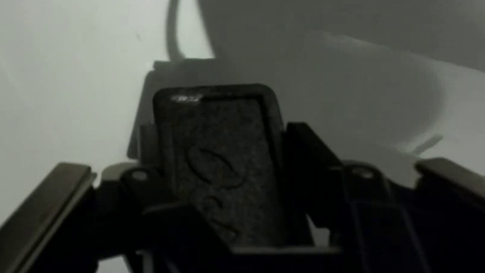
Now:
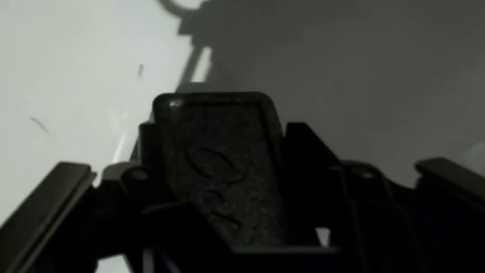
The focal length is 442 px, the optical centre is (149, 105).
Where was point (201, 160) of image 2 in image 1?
moved
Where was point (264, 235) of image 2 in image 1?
moved
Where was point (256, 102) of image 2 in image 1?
moved
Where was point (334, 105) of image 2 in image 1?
out of view
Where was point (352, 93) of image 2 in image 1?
out of view
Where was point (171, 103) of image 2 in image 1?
moved
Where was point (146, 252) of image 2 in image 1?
on the gripper
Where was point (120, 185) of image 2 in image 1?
on the gripper
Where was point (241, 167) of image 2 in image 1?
moved
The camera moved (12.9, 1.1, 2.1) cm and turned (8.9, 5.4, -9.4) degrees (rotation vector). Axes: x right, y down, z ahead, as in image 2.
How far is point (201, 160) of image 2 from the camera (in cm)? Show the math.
Match in image 1: it moved, so can't triangulate
Estimated depth ≈ 15.3 cm
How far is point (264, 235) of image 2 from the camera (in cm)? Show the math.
Match in image 1: it moved, so can't triangulate
Estimated depth ≈ 14.0 cm
